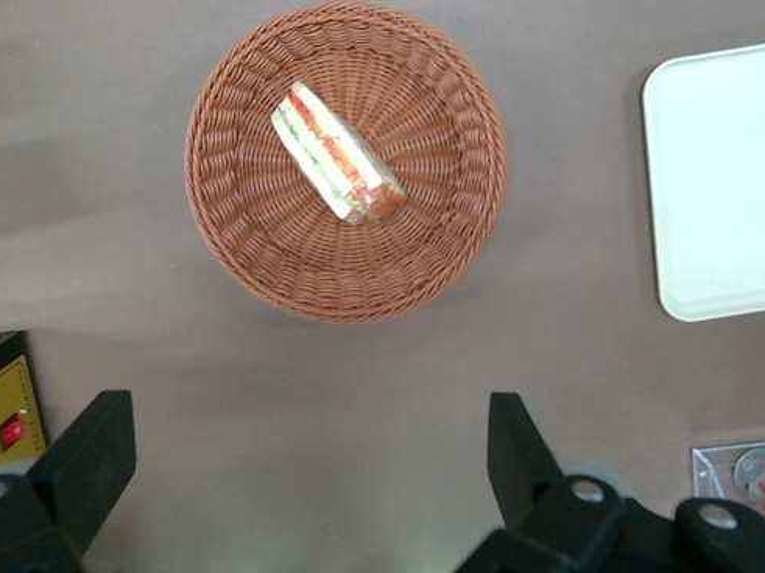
Question: Does the basket at pixel (248, 215) measure less than 5.8 inches from side to side? Return a boolean.
Answer: False

Question: What's the grasp width for the sandwich at pixel (335, 153) (inches)? Round it. Leave out the unit.
Answer: 2

Question: Estimate the real-world distance between the sandwich at pixel (335, 153) and the basket at pixel (248, 215). Measure in inches. Round it. Leave out the unit.
Answer: 6

Question: What's the z-distance of the basket at pixel (248, 215) from the camera (inches)? Round it. Leave out the unit.
Answer: 24

Question: Give the true size of the sandwich at pixel (335, 153) along its longest axis. Measure in inches. Round it. Leave out the unit.
Answer: 6

